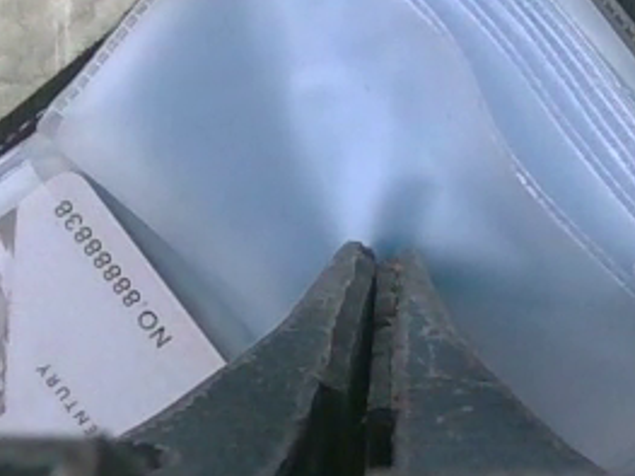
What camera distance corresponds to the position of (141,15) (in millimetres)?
145

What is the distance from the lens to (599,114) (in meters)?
0.139

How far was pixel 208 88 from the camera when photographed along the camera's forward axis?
146mm

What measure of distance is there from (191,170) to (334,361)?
56 mm

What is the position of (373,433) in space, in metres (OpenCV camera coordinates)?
(0.005, 0.015, 0.085)

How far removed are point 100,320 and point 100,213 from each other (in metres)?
0.015

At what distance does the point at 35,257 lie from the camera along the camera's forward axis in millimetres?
152

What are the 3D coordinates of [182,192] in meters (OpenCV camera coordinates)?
(-0.019, -0.007, 0.150)

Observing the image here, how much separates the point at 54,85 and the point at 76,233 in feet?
0.077

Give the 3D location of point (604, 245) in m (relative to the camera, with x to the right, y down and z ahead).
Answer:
(0.040, 0.001, 0.141)

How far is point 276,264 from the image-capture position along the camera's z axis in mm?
151

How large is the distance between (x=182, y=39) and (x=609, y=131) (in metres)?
0.060

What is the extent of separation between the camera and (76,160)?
150 mm

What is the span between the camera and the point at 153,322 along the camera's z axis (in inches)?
6.01

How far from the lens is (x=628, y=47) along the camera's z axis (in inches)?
5.52

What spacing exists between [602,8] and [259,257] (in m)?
0.060

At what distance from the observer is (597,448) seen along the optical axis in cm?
14.9
